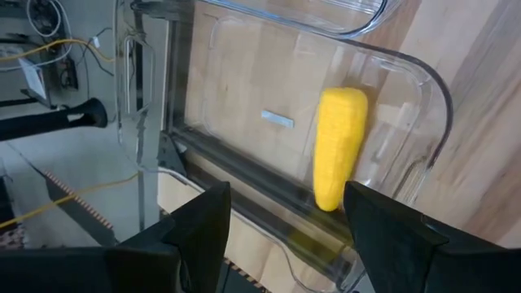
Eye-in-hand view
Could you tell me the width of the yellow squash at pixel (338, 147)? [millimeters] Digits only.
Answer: 40
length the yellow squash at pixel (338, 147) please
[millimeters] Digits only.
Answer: 117
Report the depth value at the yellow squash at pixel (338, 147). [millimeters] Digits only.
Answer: 231
